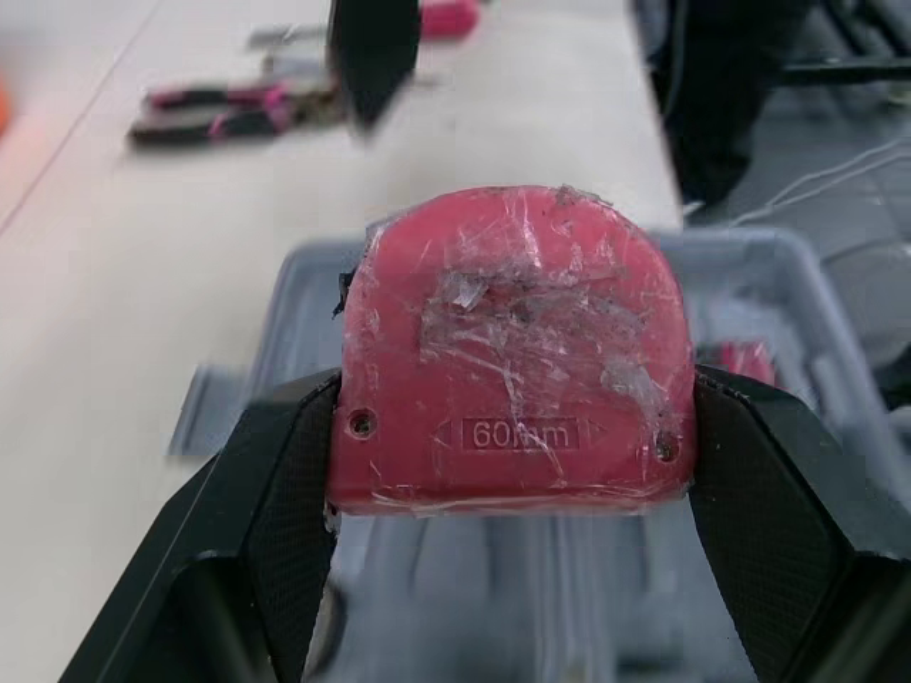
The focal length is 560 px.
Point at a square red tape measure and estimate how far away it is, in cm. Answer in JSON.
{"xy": [520, 373], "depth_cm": 8.8}
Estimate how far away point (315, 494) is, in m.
0.081
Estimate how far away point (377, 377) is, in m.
0.090
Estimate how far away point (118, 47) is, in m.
0.437
